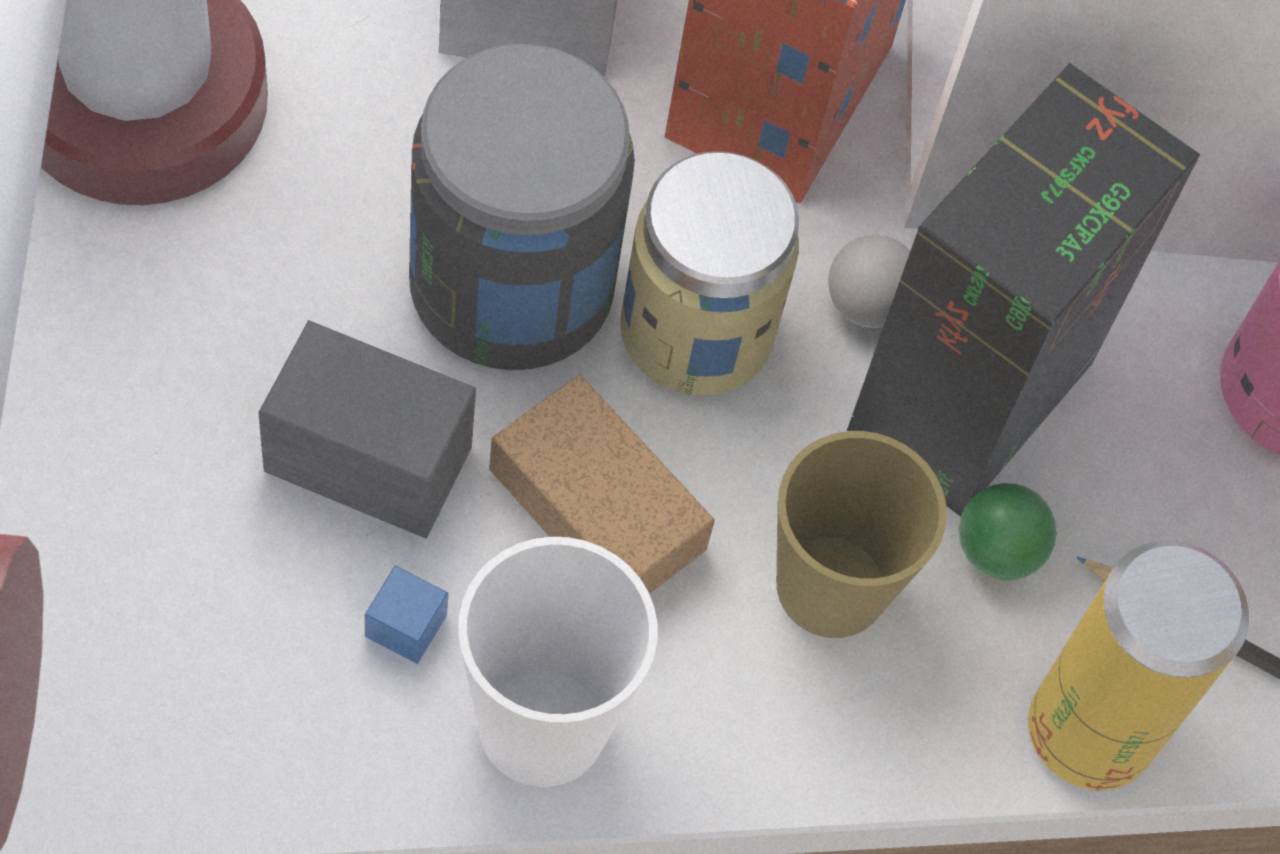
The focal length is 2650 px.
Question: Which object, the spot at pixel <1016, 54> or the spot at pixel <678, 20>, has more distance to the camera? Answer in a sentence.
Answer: Between the spot at pixel <1016, 54> and the spot at pixel <678, 20>, the more distant from the lens is the spot at pixel <678, 20>.

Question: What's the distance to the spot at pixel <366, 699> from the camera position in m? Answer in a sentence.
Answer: The range from the camera to the spot at pixel <366, 699> is 1.046m.

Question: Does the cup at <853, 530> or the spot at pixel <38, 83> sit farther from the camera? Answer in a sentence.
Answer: In terms of distance to the camera, between the cup at <853, 530> and the spot at pixel <38, 83> the larger belongs to the cup at <853, 530>.

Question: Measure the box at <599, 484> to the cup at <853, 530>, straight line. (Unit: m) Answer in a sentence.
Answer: distance from the box at <599, 484> to the cup at <853, 530> is roughly 0.108m

